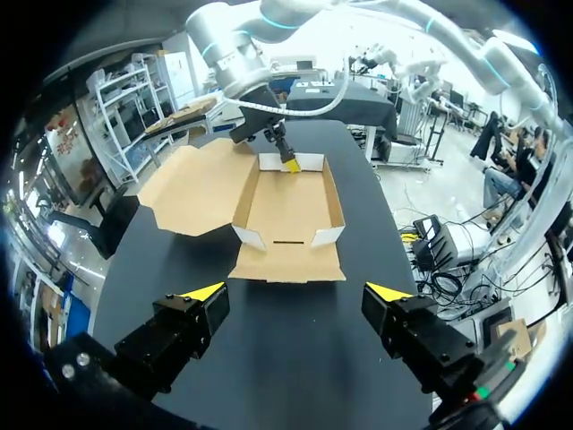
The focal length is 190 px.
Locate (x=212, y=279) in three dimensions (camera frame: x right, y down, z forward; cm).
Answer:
(-14.3, 10.1, 29.3)

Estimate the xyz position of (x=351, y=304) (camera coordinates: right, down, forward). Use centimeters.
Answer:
(8.3, 12.2, 25.1)

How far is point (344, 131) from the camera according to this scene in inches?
24.74

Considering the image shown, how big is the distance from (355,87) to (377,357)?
1.823 meters

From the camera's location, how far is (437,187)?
58.28 inches

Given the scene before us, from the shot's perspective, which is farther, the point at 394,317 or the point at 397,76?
the point at 397,76

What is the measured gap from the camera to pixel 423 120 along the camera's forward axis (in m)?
1.324

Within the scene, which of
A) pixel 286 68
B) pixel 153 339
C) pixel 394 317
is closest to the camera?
pixel 153 339

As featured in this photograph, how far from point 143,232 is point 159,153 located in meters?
3.150

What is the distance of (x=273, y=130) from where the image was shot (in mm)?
313

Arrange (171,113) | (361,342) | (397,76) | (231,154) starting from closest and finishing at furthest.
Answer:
(361,342), (231,154), (397,76), (171,113)

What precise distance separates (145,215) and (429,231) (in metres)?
1.517

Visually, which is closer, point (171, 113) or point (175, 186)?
point (175, 186)

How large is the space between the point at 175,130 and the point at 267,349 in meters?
1.604

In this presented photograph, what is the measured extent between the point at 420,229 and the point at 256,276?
127.3cm

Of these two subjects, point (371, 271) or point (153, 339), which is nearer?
point (153, 339)

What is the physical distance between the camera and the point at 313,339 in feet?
0.728

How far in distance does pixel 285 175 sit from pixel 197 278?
27.1 cm

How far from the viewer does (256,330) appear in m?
0.236

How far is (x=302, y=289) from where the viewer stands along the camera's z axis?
0.898 feet

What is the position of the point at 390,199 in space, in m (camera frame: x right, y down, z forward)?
(0.802, -0.187, 1.428)

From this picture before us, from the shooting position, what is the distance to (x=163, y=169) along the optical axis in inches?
11.03

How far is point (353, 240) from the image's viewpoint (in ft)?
1.058
